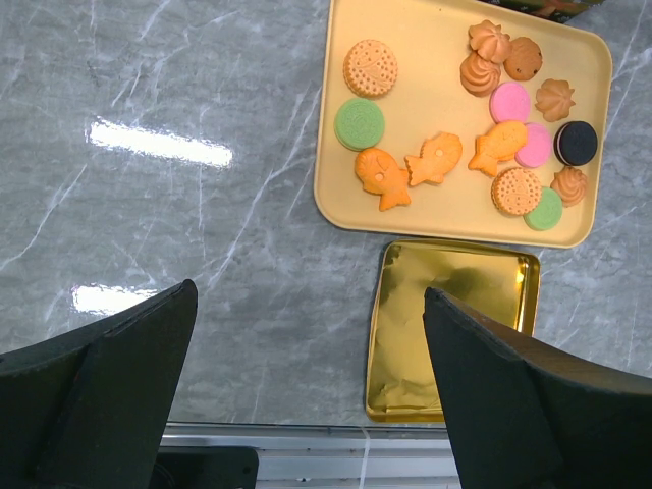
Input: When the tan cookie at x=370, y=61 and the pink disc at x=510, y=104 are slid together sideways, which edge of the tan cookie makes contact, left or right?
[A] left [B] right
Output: B
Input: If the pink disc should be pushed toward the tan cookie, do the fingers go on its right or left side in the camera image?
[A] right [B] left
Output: A
